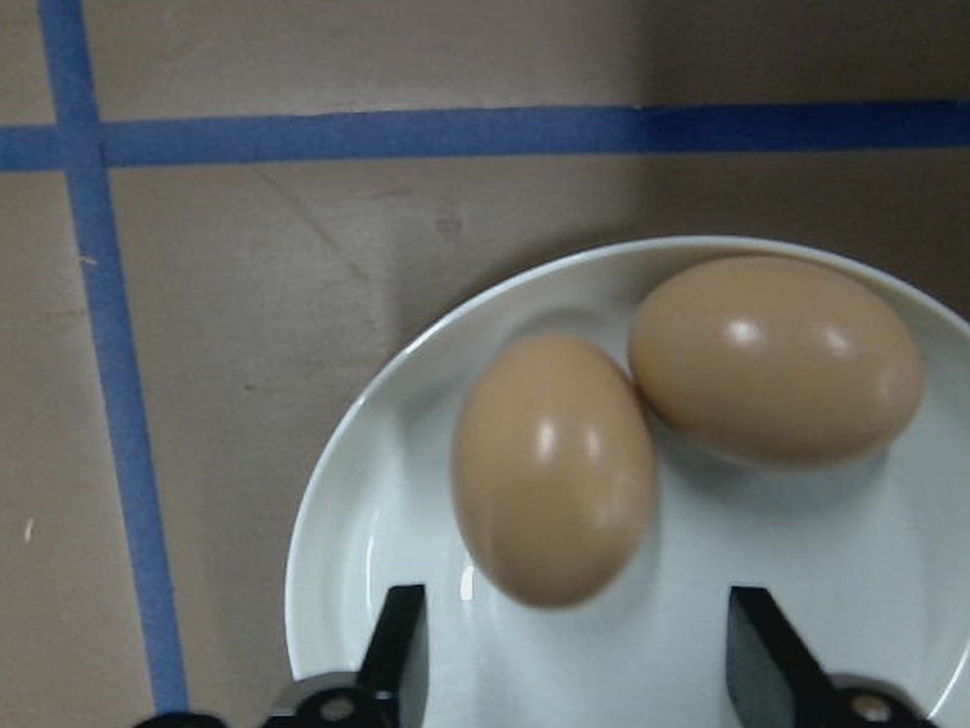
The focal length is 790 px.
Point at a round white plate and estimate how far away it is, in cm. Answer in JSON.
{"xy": [897, 558], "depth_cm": 19.2}
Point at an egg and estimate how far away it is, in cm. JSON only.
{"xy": [553, 444], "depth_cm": 15.4}
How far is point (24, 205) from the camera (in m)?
0.182
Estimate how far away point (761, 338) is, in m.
0.149
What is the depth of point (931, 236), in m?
0.175
